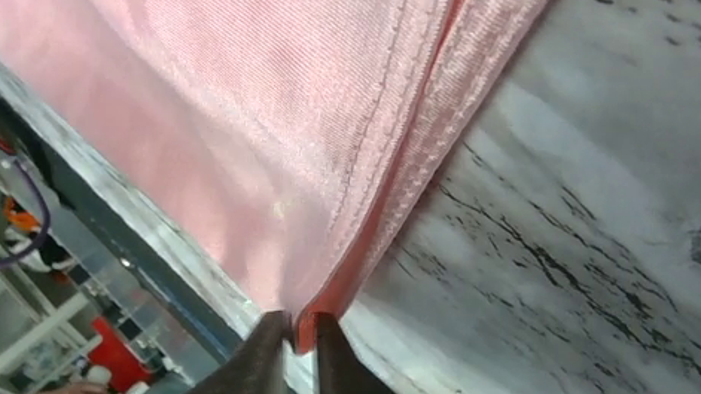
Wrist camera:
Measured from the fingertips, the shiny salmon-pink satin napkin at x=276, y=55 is 7.3 cm away.
